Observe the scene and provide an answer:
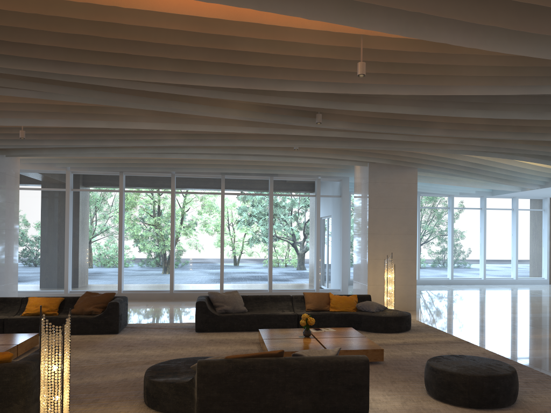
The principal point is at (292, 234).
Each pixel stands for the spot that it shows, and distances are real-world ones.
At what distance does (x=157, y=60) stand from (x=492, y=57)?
12.4 ft

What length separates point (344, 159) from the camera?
11.2m

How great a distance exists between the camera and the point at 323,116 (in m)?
7.33

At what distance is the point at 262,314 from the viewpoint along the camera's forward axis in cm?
886

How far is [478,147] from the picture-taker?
30.6ft

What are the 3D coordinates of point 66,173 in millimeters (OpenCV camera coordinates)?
(-6058, -1614, 12815)

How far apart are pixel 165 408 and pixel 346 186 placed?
10.3 meters

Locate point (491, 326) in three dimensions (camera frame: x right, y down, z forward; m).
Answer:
(4.03, 1.88, 9.66)

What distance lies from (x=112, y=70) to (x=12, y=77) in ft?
4.39

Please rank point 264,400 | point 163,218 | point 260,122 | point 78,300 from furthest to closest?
1. point 163,218
2. point 78,300
3. point 260,122
4. point 264,400

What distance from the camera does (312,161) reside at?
36.3 ft

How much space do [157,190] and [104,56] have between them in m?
8.50

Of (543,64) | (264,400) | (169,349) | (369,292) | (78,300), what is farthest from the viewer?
(369,292)

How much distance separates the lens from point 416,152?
11.0 metres

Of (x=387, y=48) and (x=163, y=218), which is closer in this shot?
(x=387, y=48)

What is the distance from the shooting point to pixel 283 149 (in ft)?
32.8

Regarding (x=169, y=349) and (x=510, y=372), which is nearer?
(x=510, y=372)

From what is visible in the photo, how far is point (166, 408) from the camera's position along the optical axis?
15.2 ft

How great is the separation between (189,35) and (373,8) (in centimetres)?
202

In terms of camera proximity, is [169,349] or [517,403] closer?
[517,403]

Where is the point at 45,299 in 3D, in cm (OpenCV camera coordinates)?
(-450, 120, 871)

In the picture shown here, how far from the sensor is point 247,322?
28.7 feet

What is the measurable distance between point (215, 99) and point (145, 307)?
6733 mm
